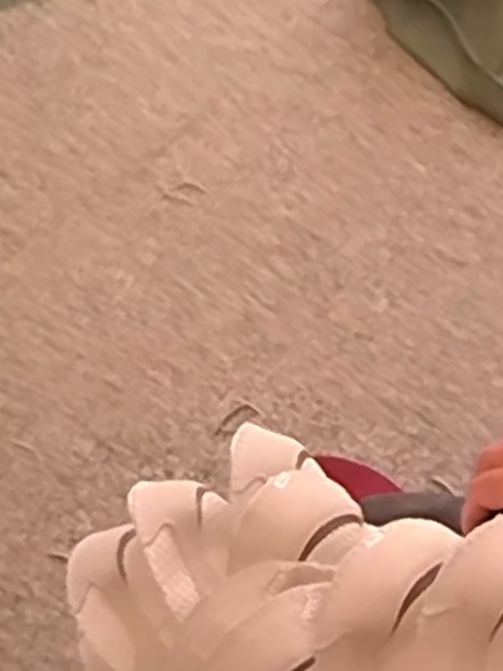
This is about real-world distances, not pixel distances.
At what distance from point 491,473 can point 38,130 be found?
89.3 centimetres

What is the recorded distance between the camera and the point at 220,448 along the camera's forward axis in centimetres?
99.4

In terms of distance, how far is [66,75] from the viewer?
1.263 metres

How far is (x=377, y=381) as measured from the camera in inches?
39.44

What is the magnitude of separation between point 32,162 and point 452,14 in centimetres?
53.6

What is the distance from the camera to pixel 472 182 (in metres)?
1.105

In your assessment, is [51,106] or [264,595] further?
[51,106]

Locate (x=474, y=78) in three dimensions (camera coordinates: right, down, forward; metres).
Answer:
(0.267, -0.306, 1.136)

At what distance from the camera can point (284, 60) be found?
1237mm

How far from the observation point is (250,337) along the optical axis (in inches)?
41.17

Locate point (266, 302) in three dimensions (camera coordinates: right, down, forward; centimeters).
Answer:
(1.8, -3.5, 106.4)

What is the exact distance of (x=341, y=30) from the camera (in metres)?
1.250

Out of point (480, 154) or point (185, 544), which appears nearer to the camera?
point (185, 544)

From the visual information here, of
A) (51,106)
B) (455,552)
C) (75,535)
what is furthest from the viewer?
(51,106)

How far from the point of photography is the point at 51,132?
1.216 m

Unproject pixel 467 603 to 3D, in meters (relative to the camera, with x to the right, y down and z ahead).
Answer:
(0.089, 0.111, 0.377)

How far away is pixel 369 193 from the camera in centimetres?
112.2

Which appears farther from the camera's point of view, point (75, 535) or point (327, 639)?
point (75, 535)

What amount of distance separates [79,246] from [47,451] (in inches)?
10.01

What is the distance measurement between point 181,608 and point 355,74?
0.902m

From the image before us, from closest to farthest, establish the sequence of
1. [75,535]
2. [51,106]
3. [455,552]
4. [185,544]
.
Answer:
[455,552], [185,544], [75,535], [51,106]

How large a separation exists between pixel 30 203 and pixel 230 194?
0.774 ft

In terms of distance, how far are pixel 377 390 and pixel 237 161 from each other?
35.4 cm
